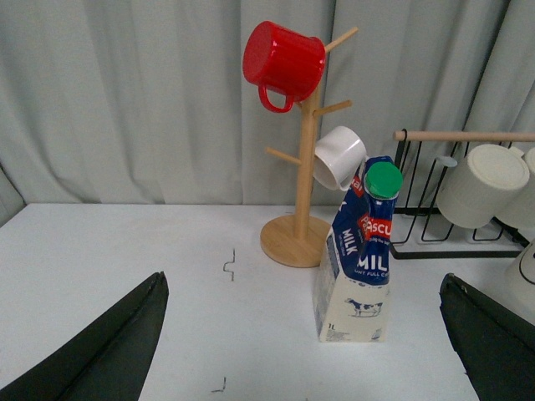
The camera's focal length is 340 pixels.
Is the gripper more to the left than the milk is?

Yes.

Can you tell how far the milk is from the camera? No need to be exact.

30 cm.

